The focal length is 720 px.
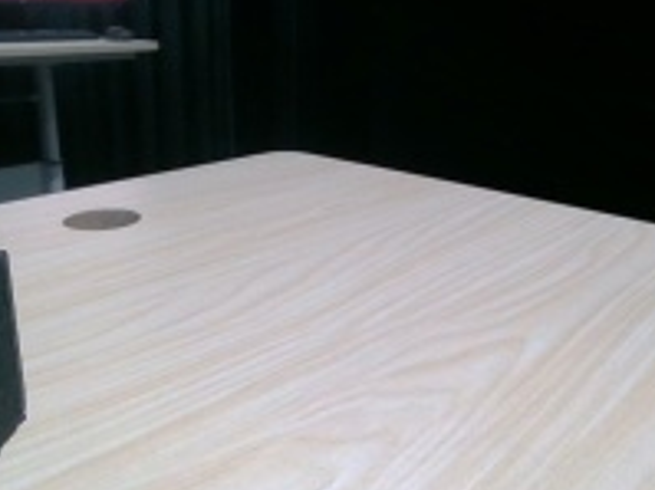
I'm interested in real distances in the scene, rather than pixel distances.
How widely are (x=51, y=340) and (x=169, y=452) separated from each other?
10.1 centimetres

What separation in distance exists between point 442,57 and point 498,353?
1.319 meters

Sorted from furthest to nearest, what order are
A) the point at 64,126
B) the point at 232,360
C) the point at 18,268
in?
the point at 64,126, the point at 18,268, the point at 232,360

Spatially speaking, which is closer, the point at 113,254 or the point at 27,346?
the point at 27,346

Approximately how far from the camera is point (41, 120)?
1998 millimetres

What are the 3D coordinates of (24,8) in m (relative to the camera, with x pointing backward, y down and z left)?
(-2.047, -0.699, 0.892)

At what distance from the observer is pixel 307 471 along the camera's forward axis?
220 millimetres

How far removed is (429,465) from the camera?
0.226 meters

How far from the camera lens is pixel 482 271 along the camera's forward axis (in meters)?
0.385

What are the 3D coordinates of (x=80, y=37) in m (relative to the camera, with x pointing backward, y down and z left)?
(-1.897, -0.563, 0.670)

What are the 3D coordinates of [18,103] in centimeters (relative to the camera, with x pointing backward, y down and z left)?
(-213.0, -43.3, 94.5)

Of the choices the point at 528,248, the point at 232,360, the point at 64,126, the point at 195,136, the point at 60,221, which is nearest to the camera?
the point at 232,360

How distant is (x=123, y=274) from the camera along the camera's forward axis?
371mm

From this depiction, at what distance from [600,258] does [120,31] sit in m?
1.672

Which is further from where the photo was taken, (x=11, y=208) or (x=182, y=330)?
(x=11, y=208)

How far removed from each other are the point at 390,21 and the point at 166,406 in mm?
1496

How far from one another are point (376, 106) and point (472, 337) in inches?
56.92

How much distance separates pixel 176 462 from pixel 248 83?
1.570 metres

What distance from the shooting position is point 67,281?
36.0 centimetres

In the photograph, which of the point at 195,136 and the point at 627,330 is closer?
the point at 627,330

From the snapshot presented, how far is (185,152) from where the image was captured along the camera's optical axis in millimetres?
2683

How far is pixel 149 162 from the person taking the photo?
8.511 ft

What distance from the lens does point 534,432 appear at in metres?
0.246
